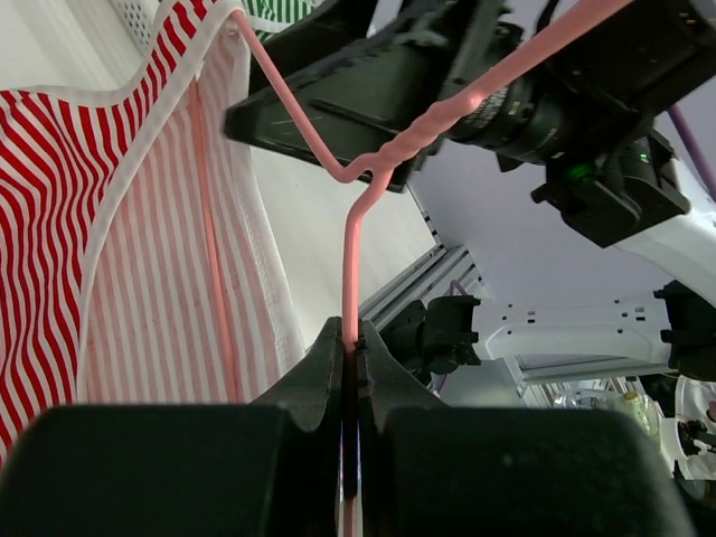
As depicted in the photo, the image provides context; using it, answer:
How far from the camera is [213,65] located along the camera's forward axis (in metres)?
0.208

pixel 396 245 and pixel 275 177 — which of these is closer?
pixel 275 177

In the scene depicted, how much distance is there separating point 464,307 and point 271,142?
39.7cm

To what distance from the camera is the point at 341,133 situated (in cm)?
19.9

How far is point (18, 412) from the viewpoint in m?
0.313

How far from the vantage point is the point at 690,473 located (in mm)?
1259

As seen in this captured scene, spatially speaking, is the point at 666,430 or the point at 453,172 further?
the point at 666,430

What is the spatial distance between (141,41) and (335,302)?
0.378 metres

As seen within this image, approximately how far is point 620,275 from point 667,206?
525 mm

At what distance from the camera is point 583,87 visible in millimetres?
225

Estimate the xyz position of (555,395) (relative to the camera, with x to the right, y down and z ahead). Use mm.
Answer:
(428, 269, 948)

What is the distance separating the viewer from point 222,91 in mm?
205

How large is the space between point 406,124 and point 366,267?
45.9cm

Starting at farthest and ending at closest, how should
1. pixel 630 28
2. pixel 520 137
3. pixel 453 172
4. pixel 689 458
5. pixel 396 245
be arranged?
1. pixel 689 458
2. pixel 453 172
3. pixel 396 245
4. pixel 520 137
5. pixel 630 28

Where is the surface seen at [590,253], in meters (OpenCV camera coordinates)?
(0.394, -0.033, 0.741)

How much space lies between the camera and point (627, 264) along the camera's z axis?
2.353 ft

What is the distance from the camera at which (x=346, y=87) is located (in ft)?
0.616

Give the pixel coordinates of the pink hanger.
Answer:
[349,257]
